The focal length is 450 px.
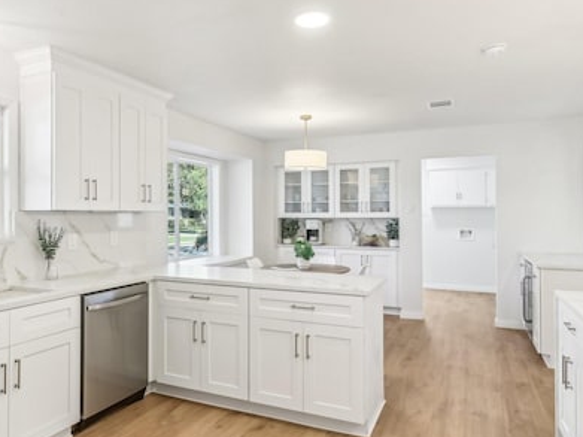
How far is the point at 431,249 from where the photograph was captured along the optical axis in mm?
8606

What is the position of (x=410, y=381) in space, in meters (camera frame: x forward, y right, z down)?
(3.81, 0.98, 1.35)

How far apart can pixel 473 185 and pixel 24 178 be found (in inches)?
285

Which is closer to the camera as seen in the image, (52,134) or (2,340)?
(2,340)

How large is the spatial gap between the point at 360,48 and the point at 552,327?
314 cm

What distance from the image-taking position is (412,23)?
102 inches

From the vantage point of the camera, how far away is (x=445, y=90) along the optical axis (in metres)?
4.02

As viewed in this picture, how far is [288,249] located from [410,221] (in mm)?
1835

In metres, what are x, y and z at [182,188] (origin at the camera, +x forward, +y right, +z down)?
(5.45, -1.35, -0.36)

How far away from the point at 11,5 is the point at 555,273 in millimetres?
4609

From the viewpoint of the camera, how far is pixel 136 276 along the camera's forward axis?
10.9ft

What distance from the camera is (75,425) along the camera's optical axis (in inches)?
109

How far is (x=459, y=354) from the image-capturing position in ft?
15.0

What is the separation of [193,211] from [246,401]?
9.97ft

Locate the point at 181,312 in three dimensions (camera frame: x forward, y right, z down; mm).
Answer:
(3305, -826, 699)

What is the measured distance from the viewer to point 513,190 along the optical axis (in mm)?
5521

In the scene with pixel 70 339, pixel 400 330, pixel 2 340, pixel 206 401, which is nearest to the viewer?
pixel 2 340

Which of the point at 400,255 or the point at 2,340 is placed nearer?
the point at 2,340

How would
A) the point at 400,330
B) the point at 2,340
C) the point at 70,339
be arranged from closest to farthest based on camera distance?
the point at 2,340 → the point at 70,339 → the point at 400,330

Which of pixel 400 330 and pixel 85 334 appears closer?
pixel 85 334

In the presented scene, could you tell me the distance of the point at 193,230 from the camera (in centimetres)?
567

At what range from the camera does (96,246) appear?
359cm

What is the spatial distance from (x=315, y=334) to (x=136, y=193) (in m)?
1.83
